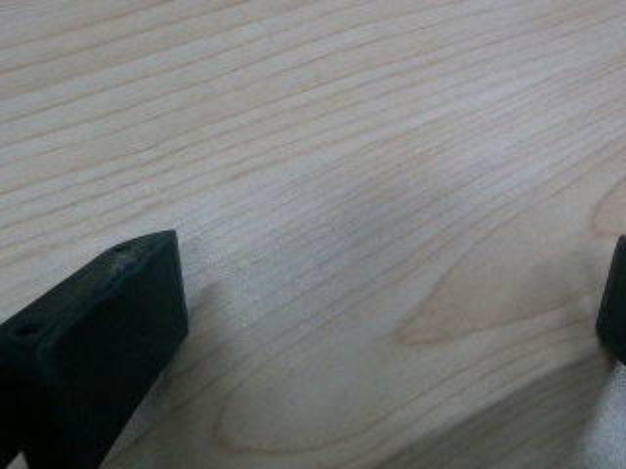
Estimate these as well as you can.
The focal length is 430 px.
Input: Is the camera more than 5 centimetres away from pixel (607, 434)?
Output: yes
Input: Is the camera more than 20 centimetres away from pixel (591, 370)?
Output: no
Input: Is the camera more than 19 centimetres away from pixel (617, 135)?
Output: no
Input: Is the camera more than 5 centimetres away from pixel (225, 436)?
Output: yes
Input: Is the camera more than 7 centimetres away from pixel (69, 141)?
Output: yes
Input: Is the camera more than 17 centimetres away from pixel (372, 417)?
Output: no
